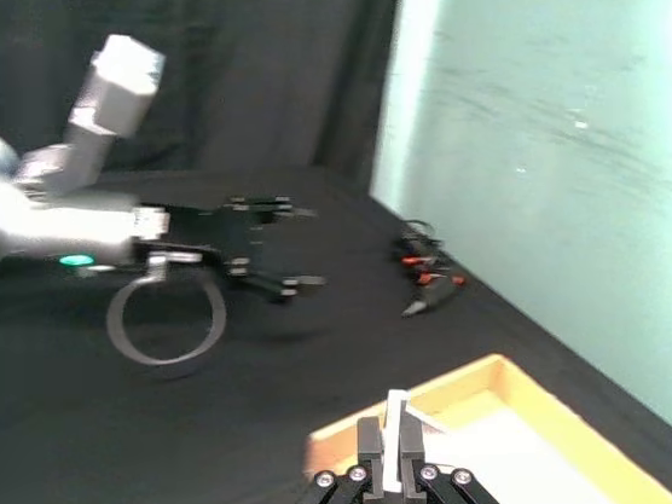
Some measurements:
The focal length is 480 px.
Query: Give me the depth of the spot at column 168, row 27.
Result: Close to 76.1 centimetres.
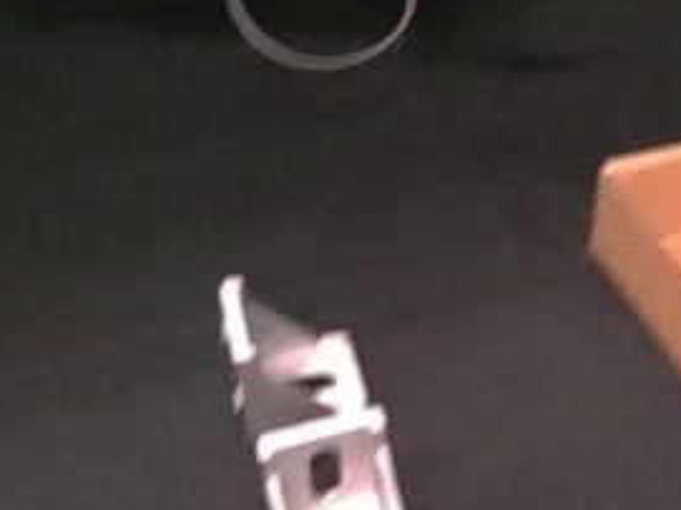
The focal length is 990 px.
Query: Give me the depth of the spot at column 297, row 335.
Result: Close to 34.2 centimetres.
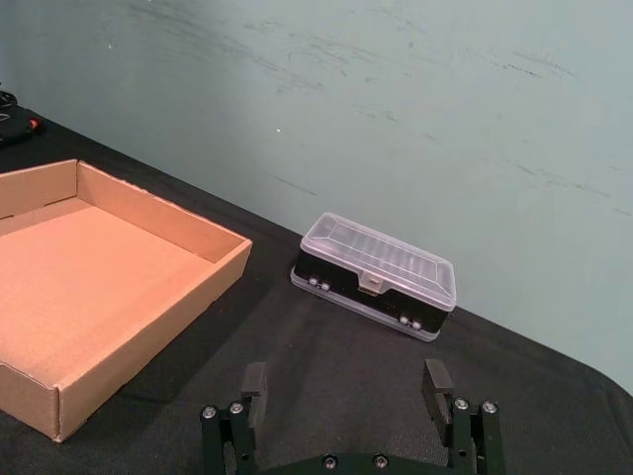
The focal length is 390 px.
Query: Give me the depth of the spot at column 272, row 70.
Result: Close to 69.7 centimetres.
